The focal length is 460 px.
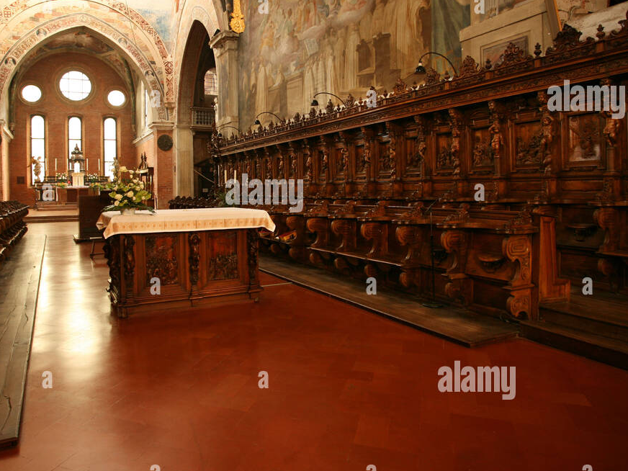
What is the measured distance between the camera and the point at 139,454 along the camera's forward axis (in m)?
2.21

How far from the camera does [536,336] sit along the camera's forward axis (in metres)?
4.15

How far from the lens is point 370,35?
8950 mm

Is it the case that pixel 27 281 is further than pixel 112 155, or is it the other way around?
pixel 112 155

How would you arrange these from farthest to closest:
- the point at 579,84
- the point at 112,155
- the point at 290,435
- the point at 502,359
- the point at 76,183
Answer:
1. the point at 112,155
2. the point at 76,183
3. the point at 579,84
4. the point at 502,359
5. the point at 290,435

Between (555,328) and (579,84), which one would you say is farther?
(579,84)

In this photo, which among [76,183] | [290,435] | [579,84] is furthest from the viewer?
[76,183]

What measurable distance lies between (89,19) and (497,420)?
2317cm

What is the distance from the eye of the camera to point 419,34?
7.83m

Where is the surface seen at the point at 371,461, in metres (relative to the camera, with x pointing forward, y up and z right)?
(2.23, -1.06, 0.26)

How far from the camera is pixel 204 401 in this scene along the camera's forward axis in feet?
9.23

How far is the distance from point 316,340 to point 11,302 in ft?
12.3

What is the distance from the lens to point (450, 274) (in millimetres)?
4991

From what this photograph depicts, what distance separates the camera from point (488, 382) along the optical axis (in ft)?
10.6

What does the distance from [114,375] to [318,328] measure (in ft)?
6.24

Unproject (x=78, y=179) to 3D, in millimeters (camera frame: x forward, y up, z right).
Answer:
(22694, 2875, -12168)

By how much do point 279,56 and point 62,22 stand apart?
44.2ft

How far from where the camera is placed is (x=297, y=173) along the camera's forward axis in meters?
10.3

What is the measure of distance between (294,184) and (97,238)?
15.8 ft

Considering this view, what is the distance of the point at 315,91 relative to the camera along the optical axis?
10769 mm

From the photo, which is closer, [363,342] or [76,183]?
[363,342]

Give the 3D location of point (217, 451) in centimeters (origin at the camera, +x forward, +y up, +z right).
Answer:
(225, -106, -48)

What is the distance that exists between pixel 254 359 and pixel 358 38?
301 inches
